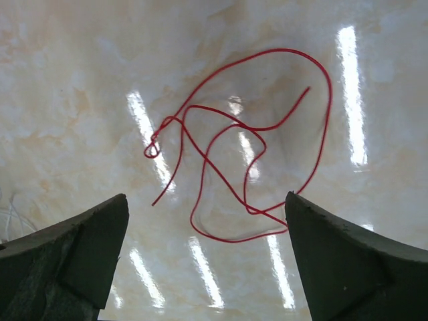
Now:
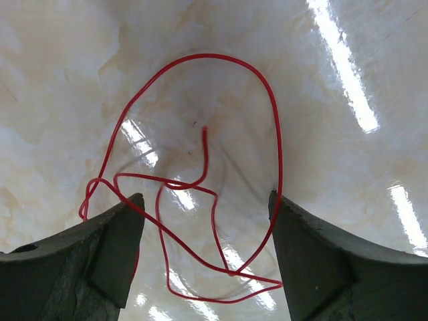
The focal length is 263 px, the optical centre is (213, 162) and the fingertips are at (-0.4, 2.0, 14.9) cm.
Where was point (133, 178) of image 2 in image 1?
[201, 111]
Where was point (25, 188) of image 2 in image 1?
[101, 96]
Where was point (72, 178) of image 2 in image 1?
[146, 98]
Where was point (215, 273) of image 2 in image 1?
[231, 211]
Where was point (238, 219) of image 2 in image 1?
[271, 168]
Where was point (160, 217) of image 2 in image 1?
[209, 152]
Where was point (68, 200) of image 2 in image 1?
[134, 116]
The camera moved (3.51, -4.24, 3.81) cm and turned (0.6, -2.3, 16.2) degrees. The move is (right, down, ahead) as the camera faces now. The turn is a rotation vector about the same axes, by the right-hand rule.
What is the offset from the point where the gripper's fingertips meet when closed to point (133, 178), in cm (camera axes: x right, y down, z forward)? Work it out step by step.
Same point in image 1: (201, 111)
Lens distortion: small
Without the rotation = (201, 111) rotated by (-0.6, 2.3, -16.2) degrees = (198, 118)
Parallax in x = 198 − 133 = 65 px
Pixels from centre = 198 − 213 = -15 px
Depth = (focal length × move right − pixels from centre × move ahead) / parallax = (263 × 3.51 − (-15) × 3.81) / 65 = (923.13 − (-57.15)) / 65 = 980.28 / 65 = 15.1 cm
Right of the camera = (x − centre x) × depth / focal length = (133 − 213) × 15.1 / 263 = -4.6 cm
Down from the camera = (y − centre y) × depth / focal length = (178 − 162) × 15.1 / 263 = 0.9 cm
From the fingertips = (right, down, depth) − fingertips = (-4.6, 0.9, 15.1) − (-0.4, 2.0, 14.9) = (-4.2, -1.1, 0.2) cm
Would the fingertips close on that exact spot? maybe
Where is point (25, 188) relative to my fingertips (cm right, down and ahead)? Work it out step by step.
Same point in image 1: (101, 96)
Lens distortion: small
Without the rotation = (101, 96) rotated by (-0.6, 2.3, -16.2) degrees = (100, 132)
Parallax in x = 100 − 25 = 75 px
Pixels from centre = 100 − 213 = -113 px
Depth = (focal length × move right − pixels from centre × move ahead) / parallax = (263 × 3.51 − (-113) × 3.81) / 75 = (923.13 − (-430.53)) / 75 = 1353.66 / 75 = 18.0 cm
Right of the camera ≈ -13.1 cm
Down from the camera ≈ 1.8 cm
From the fingertips = (right, down, depth) − fingertips = (-13.1, 1.8, 18.0) − (-0.4, 2.0, 14.9) = (-12.7, -0.2, 3.1) cm
Would the fingertips close on that exact spot? no
